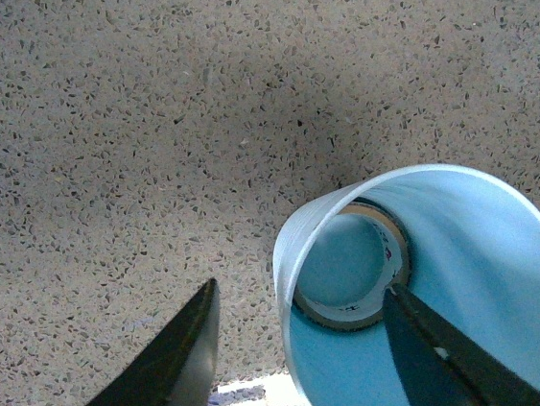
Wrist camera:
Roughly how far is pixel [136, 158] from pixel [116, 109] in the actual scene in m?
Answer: 0.022
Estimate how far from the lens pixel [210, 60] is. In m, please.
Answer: 0.169
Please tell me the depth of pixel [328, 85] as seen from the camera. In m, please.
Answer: 0.176
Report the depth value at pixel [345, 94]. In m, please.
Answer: 0.177
